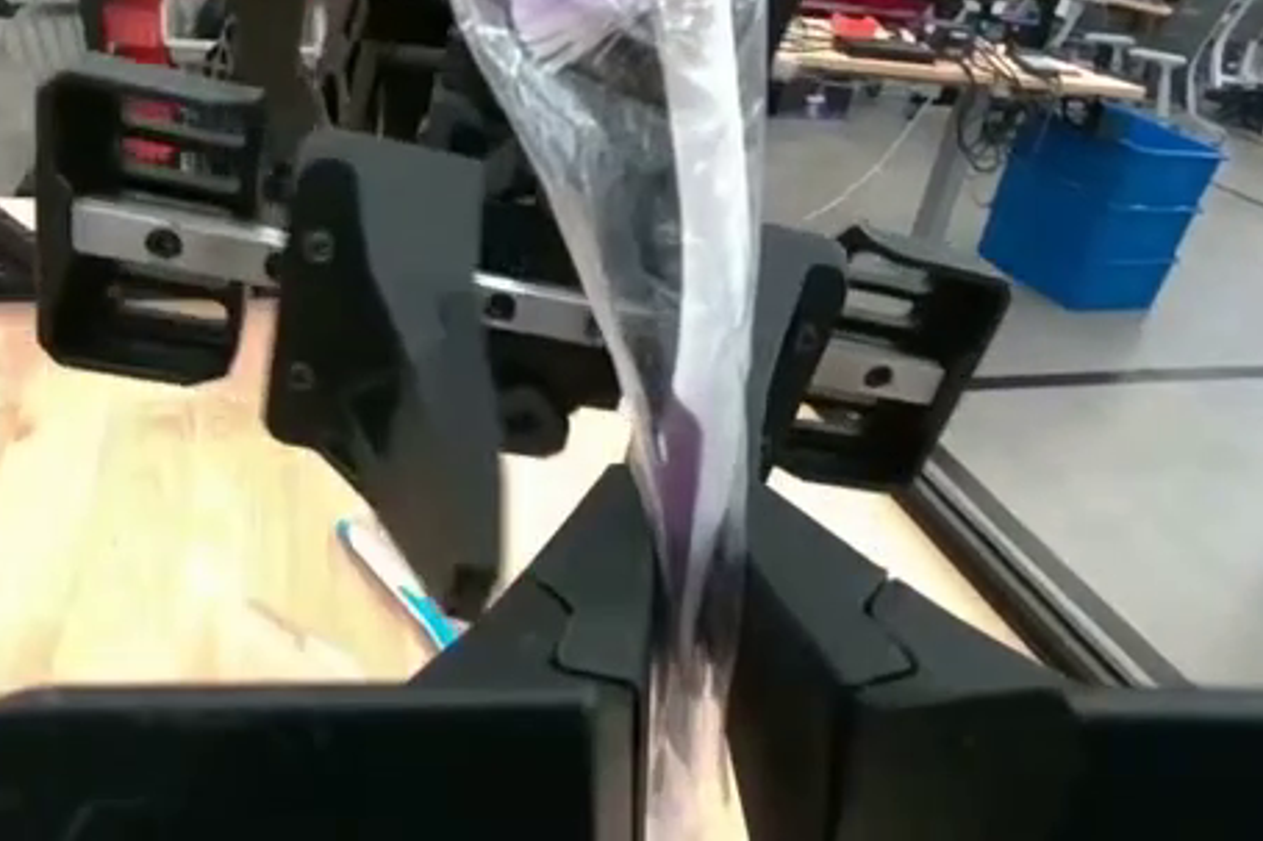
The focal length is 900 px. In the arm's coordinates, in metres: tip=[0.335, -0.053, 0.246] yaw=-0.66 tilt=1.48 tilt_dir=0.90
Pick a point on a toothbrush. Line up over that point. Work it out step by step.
Toothbrush: at (373, 562)
Spot straight below the gripper: (669, 496)
Gap right in the image ~ -0.087 m
Gap up in the image ~ 0.250 m, after correcting for the viewing angle (in raw pixels, the point is below the landing spot)
Image right, in the arm's axes = (cos(yaw), sin(yaw)) = (cos(-0.66), sin(-0.66)) = (0.790, -0.613)
Image up, in the arm's axes = (-sin(yaw), cos(yaw)) = (0.613, 0.790)
Move = gap right * image right + gap up * image up = -0.087 * (0.790, -0.613) + 0.250 * (0.613, 0.790) = (0.085, 0.251) m
New position = tip + move = (0.335, -0.053) + (0.085, 0.251) = (0.420, 0.198) m
Length of the move = sqrt(0.085**2 + 0.251**2) = 0.265 m
Lined up to begin with (within 0.02 m)? 0.265 >= 0.02, so no
